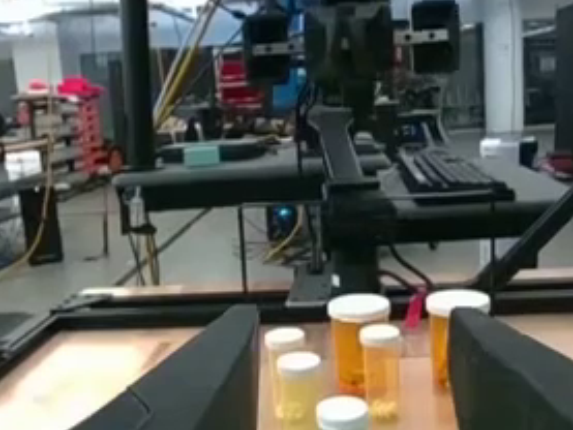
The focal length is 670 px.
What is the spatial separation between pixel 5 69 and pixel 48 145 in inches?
36.70

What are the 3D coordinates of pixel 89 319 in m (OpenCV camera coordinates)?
(-0.215, 0.114, 0.735)

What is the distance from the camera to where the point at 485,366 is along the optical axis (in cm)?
8.8

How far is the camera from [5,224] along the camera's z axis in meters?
4.439

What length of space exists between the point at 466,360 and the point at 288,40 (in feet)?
1.738

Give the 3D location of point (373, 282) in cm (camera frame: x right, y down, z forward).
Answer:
(9.7, 7.5, 75.1)

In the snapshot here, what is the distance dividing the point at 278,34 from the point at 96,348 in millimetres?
357

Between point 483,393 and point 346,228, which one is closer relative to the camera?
point 483,393

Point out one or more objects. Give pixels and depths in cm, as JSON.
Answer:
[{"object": "bottles", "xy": [356, 346], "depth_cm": 50.5}]

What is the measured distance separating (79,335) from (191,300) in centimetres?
12.8

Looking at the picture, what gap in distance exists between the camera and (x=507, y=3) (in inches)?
176.02

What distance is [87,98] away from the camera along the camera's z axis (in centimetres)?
438.4

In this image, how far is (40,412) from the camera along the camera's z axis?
0.553 m

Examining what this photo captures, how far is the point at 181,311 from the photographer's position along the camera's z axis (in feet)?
2.388

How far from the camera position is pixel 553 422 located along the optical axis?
70mm

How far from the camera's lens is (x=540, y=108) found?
14.879ft
